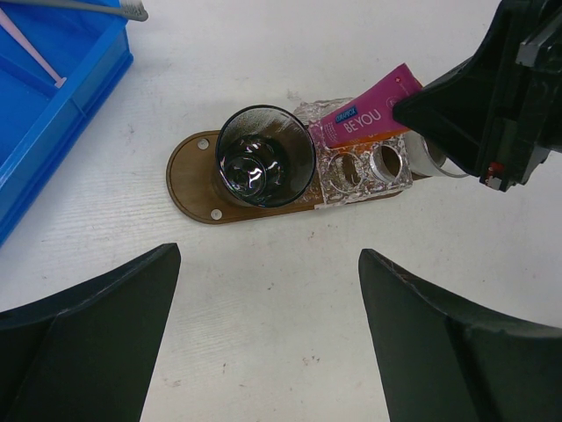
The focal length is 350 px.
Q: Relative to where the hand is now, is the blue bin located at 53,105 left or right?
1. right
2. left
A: 2
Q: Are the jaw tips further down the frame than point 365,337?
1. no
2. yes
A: 1
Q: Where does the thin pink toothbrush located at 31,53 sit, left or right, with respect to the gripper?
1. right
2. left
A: 2
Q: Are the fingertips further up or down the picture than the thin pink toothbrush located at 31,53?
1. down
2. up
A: 1
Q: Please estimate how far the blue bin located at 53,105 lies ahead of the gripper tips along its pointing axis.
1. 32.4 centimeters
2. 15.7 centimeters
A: 2
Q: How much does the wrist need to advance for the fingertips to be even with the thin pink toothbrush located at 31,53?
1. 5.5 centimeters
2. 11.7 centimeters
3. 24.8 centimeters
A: 3
